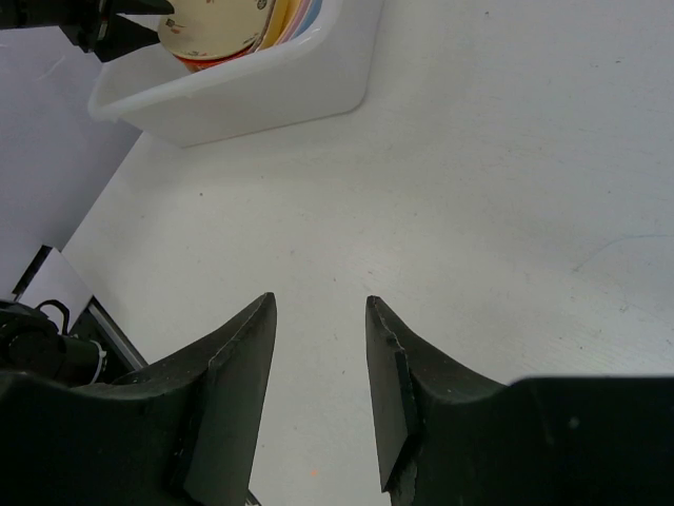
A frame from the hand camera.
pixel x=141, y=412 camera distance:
1.9 in
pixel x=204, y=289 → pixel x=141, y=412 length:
18.3 in
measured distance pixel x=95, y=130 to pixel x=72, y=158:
2.5 in
